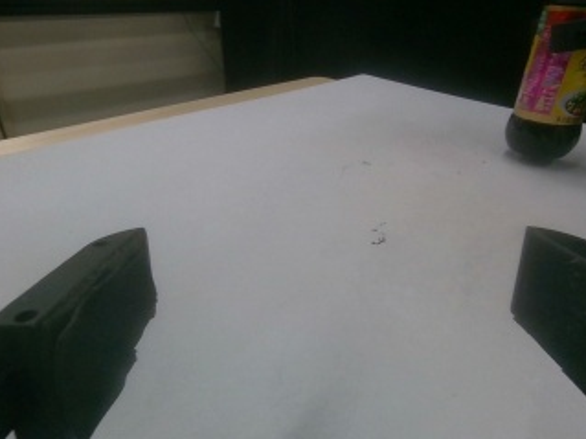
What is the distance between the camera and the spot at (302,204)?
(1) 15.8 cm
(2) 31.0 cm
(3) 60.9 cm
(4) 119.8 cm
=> 2
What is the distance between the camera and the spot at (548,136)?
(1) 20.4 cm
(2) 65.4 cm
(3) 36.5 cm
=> 3
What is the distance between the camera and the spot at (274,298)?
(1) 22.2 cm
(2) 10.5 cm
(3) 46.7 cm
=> 1
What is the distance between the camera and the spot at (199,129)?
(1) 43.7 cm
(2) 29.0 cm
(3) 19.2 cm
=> 1
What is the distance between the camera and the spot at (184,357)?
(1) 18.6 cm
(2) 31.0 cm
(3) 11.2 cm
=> 1
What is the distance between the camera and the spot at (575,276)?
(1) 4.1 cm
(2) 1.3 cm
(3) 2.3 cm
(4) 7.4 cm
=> 4
